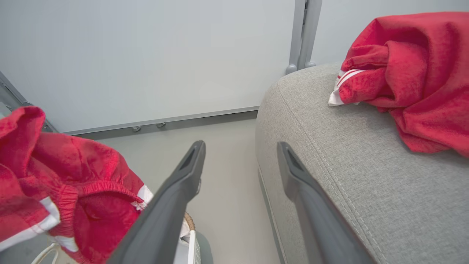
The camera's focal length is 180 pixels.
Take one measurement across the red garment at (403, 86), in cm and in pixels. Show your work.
Real size ≈ 13.4 cm
Opposite edges: (403, 15), (403, 141)
Apparent size = 141 - 15 = 126 px
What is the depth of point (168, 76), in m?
0.622
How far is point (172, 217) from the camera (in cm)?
6.7
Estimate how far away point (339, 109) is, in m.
0.255
